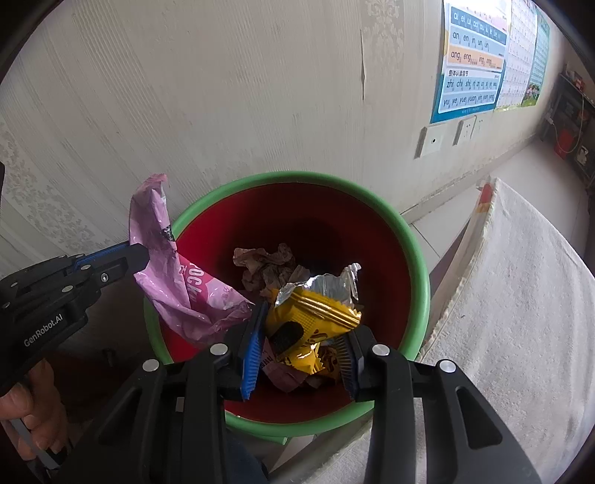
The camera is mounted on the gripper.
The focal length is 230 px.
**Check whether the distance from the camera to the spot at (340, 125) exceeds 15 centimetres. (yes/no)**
yes

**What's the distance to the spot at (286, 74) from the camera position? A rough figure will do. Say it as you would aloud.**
twenty-one centimetres

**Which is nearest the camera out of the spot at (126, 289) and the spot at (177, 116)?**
the spot at (177, 116)

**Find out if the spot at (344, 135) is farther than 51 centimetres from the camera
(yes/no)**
no

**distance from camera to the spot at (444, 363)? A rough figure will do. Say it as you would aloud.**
six centimetres

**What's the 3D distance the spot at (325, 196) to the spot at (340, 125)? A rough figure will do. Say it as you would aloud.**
sixteen centimetres

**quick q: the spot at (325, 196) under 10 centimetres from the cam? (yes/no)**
no

